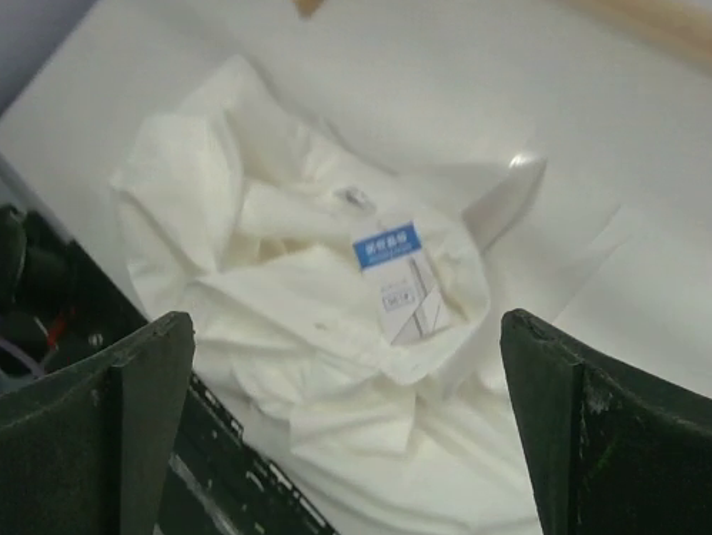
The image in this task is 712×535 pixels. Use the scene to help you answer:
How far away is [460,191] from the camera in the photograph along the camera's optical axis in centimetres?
43.7

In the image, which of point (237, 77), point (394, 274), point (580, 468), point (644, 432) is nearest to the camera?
point (644, 432)

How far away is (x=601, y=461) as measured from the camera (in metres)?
0.091

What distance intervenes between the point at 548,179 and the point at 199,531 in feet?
1.355

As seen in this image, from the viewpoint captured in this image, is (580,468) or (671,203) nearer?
(580,468)

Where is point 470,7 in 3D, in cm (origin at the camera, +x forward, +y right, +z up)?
(51.5, 10.6, 24.1)

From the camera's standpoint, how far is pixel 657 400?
8.6cm

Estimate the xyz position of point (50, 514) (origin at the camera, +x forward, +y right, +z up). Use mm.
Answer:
(79, -43, -35)

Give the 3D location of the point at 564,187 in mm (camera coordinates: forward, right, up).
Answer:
(449, 167, 64)

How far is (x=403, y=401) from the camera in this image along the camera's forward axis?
0.420 m

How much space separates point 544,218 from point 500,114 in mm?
102

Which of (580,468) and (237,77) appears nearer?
(580,468)

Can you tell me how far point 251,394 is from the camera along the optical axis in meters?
0.440

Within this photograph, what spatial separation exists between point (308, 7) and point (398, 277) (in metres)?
0.326

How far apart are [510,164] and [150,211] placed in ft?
0.953

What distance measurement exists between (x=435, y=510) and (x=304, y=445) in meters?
0.105

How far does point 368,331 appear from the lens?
406 millimetres

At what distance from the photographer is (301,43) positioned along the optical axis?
56.4 cm

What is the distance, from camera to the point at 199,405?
50.5cm

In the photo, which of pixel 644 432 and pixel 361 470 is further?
pixel 361 470

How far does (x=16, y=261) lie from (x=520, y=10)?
0.493 metres

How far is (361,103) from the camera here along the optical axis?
1.725ft

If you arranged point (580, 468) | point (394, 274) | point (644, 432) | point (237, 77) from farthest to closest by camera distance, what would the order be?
point (237, 77) → point (394, 274) → point (580, 468) → point (644, 432)
